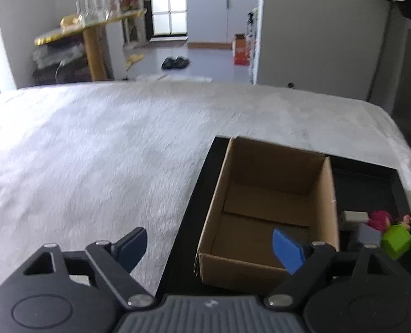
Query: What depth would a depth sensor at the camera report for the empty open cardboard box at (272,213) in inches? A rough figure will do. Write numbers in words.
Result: fourteen inches
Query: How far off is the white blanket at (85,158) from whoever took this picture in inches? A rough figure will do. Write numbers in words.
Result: nineteen inches
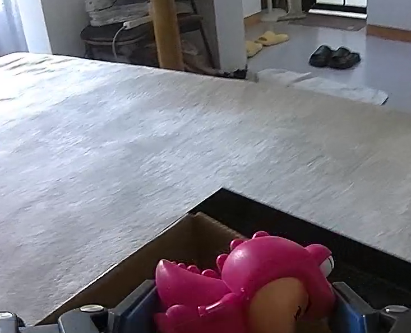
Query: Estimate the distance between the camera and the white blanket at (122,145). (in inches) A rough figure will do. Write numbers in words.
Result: twenty-six inches
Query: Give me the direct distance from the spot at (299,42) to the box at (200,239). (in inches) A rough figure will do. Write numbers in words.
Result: ninety-seven inches
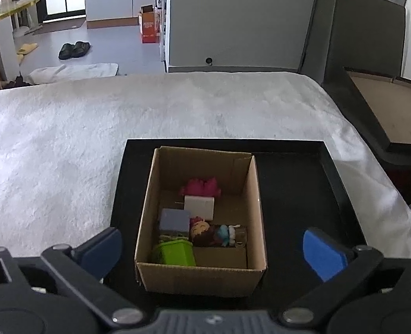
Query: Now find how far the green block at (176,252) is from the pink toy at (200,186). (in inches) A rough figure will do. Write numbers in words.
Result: five inches
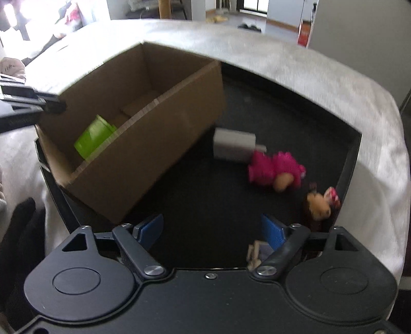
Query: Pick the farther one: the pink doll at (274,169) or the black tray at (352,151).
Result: the black tray
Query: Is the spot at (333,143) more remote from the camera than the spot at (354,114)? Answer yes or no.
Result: no
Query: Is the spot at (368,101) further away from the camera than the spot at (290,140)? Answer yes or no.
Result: yes
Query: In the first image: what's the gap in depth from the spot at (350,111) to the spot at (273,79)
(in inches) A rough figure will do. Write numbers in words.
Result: thirty-seven inches
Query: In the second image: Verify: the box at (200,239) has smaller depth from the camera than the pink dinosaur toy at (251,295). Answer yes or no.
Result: no
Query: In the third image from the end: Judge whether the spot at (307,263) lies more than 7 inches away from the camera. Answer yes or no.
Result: no
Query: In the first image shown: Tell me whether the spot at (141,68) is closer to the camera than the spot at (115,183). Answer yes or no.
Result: no
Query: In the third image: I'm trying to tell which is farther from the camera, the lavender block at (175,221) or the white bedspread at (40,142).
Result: the white bedspread
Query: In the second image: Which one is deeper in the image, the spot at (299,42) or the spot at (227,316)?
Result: the spot at (299,42)
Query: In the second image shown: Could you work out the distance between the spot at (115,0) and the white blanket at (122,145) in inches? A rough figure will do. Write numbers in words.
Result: fifty-three inches
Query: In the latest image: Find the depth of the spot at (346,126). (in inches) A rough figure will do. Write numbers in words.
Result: nine inches
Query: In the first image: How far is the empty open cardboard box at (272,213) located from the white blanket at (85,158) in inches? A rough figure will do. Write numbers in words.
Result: sixteen inches
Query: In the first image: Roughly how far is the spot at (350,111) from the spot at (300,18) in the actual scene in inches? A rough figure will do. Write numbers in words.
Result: forty inches
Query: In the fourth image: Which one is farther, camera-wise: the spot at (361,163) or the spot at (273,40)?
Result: the spot at (273,40)
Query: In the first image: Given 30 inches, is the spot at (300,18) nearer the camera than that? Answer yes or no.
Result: no
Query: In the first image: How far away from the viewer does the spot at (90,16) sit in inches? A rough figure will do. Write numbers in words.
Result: twenty-seven inches
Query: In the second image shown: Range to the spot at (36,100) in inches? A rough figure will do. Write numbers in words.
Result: thirty-six inches
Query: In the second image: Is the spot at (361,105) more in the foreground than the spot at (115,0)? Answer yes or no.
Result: yes
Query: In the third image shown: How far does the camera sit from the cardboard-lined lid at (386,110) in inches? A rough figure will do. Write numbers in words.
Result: twenty-nine inches
